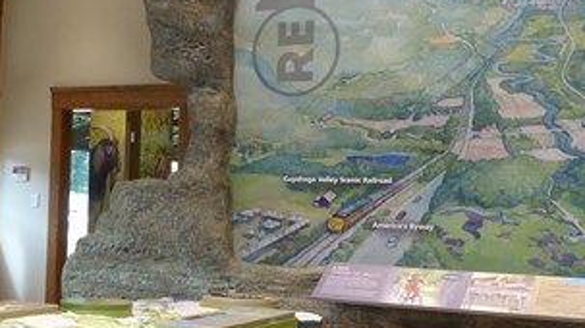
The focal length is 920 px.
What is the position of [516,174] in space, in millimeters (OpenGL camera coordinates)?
(1319, -63, -5609)

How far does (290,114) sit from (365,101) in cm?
52

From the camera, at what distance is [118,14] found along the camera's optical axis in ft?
27.7

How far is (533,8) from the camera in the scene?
5682 millimetres

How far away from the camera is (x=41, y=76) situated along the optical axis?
8766 mm

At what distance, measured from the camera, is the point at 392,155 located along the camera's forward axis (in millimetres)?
5902

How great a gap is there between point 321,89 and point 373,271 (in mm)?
1289

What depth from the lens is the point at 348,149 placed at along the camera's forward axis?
6020 millimetres

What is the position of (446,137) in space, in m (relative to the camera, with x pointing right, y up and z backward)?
(0.94, 0.16, -5.78)

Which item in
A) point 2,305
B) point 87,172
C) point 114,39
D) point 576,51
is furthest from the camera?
point 87,172

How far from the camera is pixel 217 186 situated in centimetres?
621

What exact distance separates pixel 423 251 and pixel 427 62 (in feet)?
3.88

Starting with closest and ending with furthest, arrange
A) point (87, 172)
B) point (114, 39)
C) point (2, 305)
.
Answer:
1. point (2, 305)
2. point (114, 39)
3. point (87, 172)

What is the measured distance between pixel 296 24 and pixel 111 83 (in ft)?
9.20

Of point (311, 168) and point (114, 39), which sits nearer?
point (311, 168)

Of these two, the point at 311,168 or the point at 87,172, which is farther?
the point at 87,172

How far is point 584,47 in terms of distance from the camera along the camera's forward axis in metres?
5.56

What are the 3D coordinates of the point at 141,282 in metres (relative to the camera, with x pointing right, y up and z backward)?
(-1.01, -0.79, -6.06)

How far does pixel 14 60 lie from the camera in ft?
29.2

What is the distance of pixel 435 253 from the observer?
5749 mm

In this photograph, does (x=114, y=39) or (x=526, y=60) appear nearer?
(x=526, y=60)

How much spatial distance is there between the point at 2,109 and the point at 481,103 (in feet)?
16.8

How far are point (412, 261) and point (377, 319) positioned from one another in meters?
0.48
